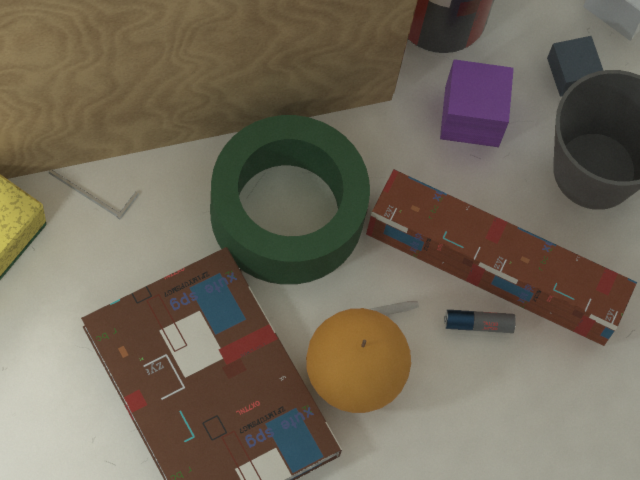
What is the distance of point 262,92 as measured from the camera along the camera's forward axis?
130.6 cm

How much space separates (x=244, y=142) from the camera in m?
1.30

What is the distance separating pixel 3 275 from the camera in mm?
1301

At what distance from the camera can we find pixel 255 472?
48.97 inches

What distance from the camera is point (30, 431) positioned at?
1.26 meters

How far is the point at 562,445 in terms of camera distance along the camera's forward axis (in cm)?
128.8

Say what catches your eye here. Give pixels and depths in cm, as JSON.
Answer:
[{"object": "book", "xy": [210, 378], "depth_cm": 126.6}]

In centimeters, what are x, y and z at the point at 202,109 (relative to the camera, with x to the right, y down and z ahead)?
(-8.5, -9.5, 130.6)

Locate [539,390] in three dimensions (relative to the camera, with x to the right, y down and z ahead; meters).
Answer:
(0.159, 0.109, 1.302)

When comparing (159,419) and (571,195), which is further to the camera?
(571,195)

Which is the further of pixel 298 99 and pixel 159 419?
pixel 298 99

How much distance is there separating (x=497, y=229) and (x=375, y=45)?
0.16 metres

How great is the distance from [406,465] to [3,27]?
1.373 feet

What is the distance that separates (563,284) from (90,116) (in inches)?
14.01

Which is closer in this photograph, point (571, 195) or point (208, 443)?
point (208, 443)

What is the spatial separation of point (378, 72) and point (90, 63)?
23.4 cm

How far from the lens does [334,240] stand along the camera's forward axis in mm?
1281

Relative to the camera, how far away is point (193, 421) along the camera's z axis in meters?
1.25
